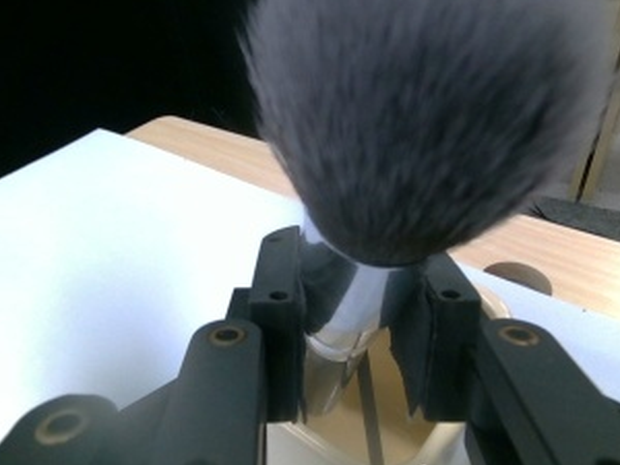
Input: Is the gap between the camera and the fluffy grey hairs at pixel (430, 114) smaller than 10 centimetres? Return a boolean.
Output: True
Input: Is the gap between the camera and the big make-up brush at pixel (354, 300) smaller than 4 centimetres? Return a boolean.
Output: False
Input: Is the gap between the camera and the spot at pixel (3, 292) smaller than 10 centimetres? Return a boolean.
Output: False
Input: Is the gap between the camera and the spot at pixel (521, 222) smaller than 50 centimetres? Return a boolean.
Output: True
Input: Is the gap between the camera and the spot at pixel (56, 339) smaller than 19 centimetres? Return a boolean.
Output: False
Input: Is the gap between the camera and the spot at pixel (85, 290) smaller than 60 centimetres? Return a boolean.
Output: True
